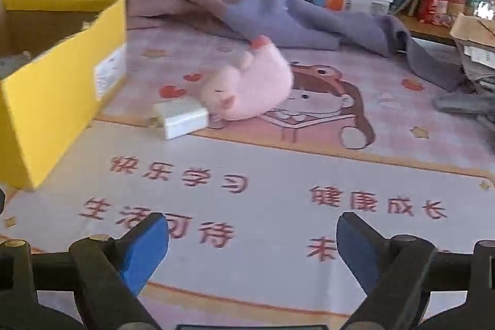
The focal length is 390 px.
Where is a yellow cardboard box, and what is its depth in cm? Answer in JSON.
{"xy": [4, 104], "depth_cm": 26.5}
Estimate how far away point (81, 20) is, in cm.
46.4
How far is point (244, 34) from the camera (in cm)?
61.9
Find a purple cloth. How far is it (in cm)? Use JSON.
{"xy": [290, 16], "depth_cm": 61.9}
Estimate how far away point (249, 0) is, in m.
0.61
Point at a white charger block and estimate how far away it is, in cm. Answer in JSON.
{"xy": [181, 118], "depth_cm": 39.9}
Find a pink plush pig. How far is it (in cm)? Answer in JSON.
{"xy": [246, 88], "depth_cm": 41.3}
